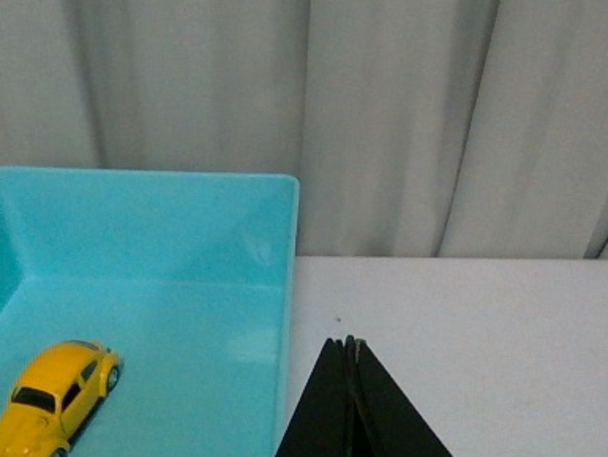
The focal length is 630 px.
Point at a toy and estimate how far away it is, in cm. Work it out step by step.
Pixel: (60, 389)
Endpoints: (13, 388), (79, 431)
Apparent size = sqrt((79 - 13)^2 + (431 - 388)^2) = 79 px
Physical size ≈ 4.8 cm
Depth = focal length * physical size / apparent size = 630 * 4.8 / 79 = 38.3 cm
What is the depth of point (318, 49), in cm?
44.9
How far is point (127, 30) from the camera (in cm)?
45.9
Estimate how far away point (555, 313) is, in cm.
50.8
